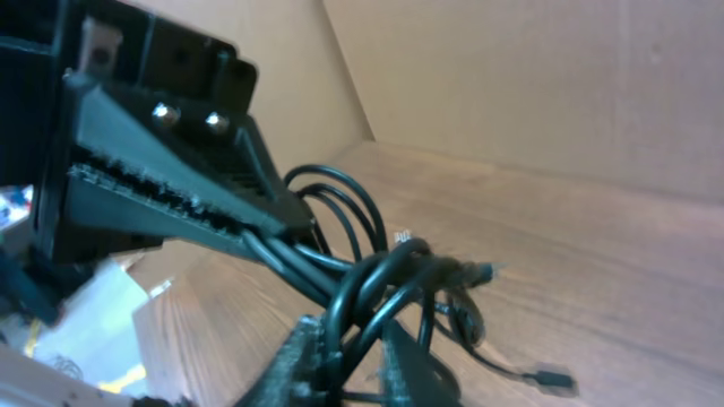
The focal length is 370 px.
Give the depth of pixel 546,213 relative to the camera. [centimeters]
Close to 64.1 centimeters.

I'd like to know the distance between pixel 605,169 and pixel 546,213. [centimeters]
Somewhere around 12.4 centimeters.

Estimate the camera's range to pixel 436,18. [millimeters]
It's 715 millimeters away.

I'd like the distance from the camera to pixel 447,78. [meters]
Approximately 0.783 meters.

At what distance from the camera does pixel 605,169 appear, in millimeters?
I'd estimate 629 millimeters.

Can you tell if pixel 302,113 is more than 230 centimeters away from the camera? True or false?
false

